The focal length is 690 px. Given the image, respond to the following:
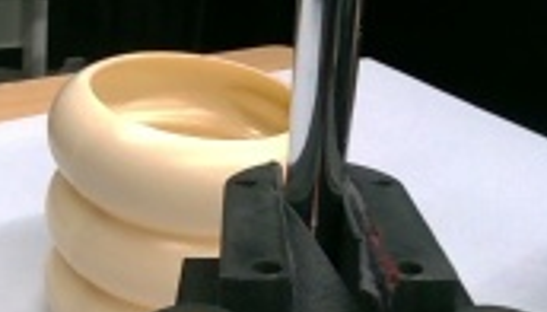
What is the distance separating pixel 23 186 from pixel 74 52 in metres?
2.03

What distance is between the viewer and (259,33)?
1585 millimetres

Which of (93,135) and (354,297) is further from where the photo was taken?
(93,135)

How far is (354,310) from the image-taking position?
0.09m

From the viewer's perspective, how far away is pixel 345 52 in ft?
0.31

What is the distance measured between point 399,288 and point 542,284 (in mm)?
320

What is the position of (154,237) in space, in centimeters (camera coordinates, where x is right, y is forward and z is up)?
(-3.9, 22.3, -2.7)

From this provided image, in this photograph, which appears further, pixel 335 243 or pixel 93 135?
pixel 93 135

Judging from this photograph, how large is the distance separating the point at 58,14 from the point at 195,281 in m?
2.21

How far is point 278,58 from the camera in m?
0.68

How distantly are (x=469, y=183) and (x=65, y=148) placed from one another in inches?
12.30

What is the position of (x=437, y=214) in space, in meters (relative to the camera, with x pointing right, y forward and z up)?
(0.097, 0.415, -0.036)

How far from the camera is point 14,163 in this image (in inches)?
14.68

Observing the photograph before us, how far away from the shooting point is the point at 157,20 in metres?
2.46

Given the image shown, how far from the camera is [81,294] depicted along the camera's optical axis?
0.24 m

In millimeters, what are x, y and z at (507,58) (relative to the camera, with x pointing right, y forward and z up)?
(420, 1276, 173)

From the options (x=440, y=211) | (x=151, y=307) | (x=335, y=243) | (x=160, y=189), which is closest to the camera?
(x=335, y=243)

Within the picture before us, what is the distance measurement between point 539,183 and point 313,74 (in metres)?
0.43

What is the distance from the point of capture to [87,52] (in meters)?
2.33

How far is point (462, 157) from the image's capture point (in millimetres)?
503

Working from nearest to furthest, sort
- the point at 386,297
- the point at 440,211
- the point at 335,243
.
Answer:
the point at 386,297 < the point at 335,243 < the point at 440,211

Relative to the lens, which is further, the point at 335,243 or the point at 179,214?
the point at 179,214

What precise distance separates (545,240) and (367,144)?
0.441 feet
